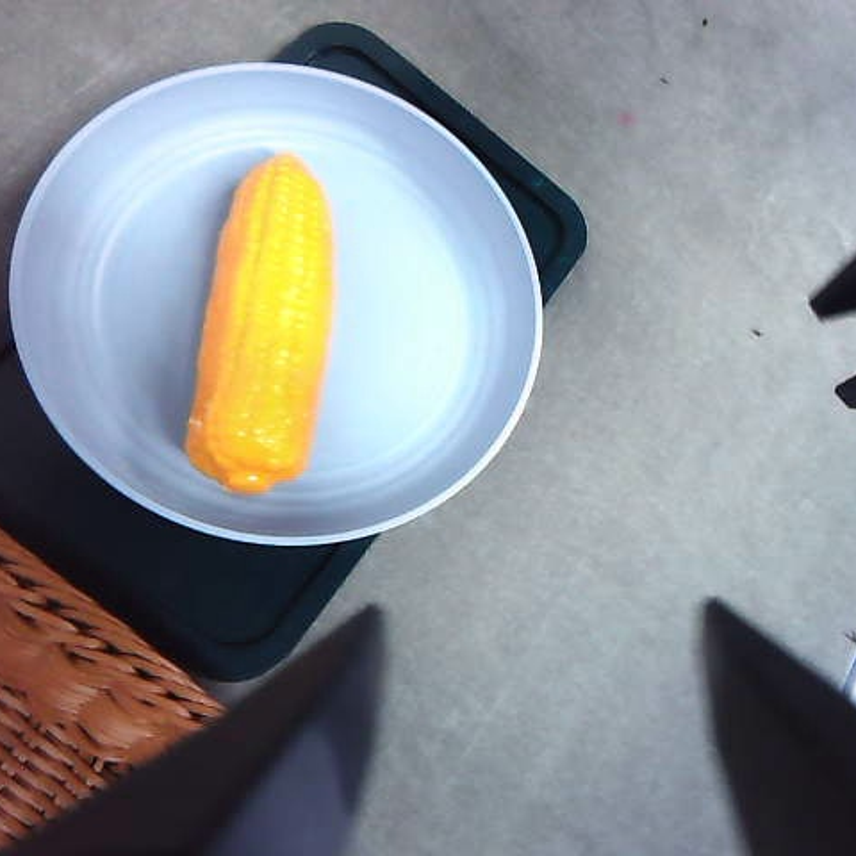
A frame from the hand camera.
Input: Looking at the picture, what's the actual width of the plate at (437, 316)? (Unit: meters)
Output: 0.20
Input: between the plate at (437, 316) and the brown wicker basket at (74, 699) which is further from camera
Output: plate
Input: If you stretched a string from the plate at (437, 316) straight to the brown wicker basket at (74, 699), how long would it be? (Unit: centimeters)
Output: 21
